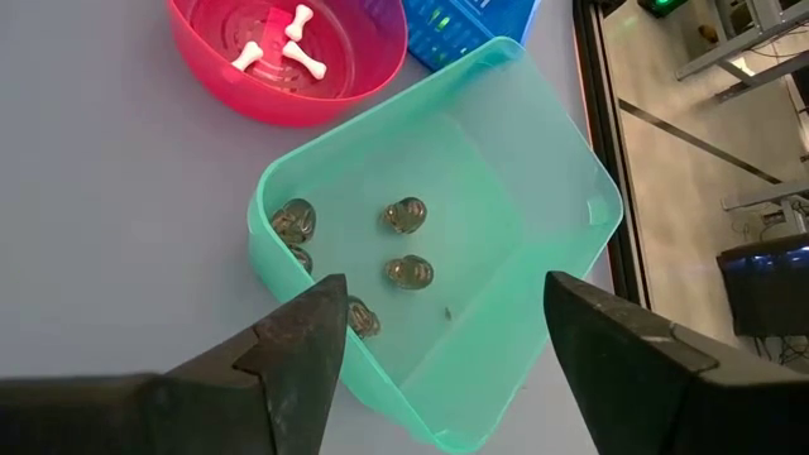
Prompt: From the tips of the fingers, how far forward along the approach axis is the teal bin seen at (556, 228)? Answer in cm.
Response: 16.0 centimetres forward.

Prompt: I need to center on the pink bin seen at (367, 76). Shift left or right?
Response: Hmm, left.

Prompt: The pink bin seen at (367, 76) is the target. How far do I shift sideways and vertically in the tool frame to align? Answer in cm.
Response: The alignment correction needed for the pink bin seen at (367, 76) in gripper coordinates is 3.1 centimetres left and 5.4 centimetres up.

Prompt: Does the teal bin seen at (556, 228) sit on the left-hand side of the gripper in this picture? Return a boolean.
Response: False

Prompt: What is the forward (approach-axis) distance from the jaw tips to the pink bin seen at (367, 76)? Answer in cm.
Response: 15.1 centimetres from the fingertips.

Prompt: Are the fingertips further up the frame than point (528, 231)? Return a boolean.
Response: False.

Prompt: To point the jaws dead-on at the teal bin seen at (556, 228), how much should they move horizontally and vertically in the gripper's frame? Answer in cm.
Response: It's 9.1 centimetres right and 4.0 centimetres down in the gripper's frame.

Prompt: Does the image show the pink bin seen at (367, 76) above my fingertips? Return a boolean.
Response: True.

